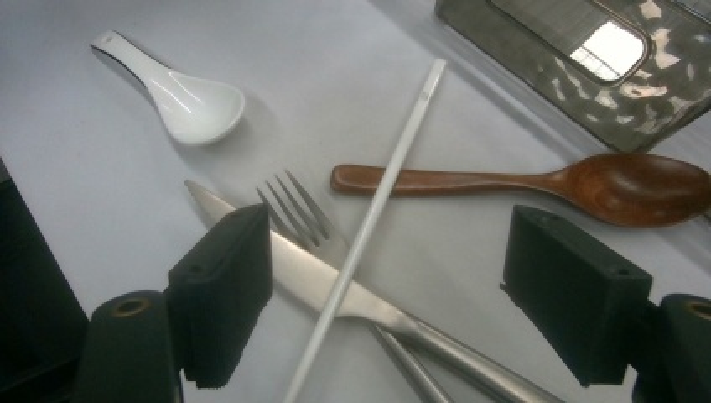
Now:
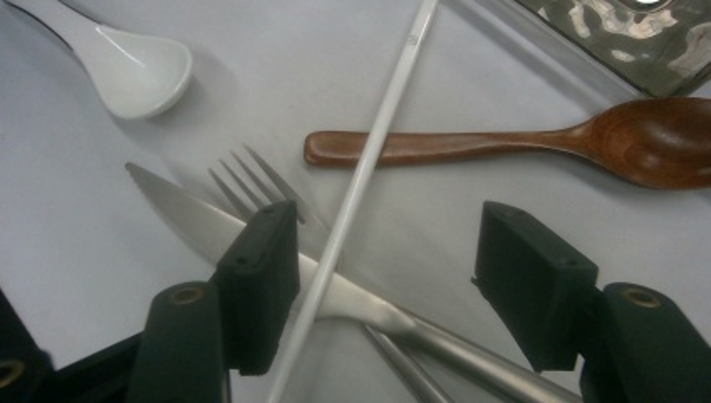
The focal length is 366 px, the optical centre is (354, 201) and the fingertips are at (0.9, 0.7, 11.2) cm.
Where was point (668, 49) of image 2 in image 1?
[630, 116]
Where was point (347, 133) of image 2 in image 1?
[367, 167]
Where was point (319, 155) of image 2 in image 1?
[343, 183]
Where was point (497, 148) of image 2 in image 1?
[490, 186]
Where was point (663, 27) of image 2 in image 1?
[624, 99]
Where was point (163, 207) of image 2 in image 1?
[212, 218]
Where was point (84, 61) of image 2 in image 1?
[154, 97]
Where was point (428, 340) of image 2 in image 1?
[427, 340]
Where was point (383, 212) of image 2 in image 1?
[394, 234]
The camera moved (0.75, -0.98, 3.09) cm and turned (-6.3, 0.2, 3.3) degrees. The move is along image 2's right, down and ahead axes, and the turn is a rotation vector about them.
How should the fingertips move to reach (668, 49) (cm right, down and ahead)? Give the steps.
In image 1: (630, 116)
Lens distortion: small
Corrected for the turn = (630, 116) rotated by (6.3, -0.2, -3.3) degrees = (631, 56)
Shift in x = 631 - 668 = -37 px
Pixels from centre = 631 - 354 = 277 px
Depth = (focal length * move right - pixels from centre * move ahead) / shift = (366 * 0.75 - 277 * 3.09) / (-37) = (274.5 - 855.93) / (-37) = -581.43 / (-37) = 15.7 cm
Right of the camera: about 13.6 cm
Down from the camera: about -6.6 cm
Offset = (right, down, depth) - fingertips = (13.6, -6.6, 15.7) - (0.9, 0.7, 11.2) = (12.7, -7.3, 4.5) cm
Between the fingers? no
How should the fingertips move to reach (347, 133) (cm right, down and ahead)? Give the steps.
In image 1: (367, 167)
Lens distortion: small, but the parallax is too slight for a reliable depth
Depth: about 15.7 cm
Right of the camera = (x - centre x) * depth / focal length = (347 - 354) * 15.7 / 366 = -0.3 cm
Down from the camera = (y - centre y) * depth / focal length = (133 - 201) * 15.7 / 366 = -2.9 cm
Offset = (right, down, depth) - fingertips = (-0.3, -2.9, 15.7) - (0.9, 0.7, 11.2) = (-1.2, -3.6, 4.5) cm
Between the fingers? no
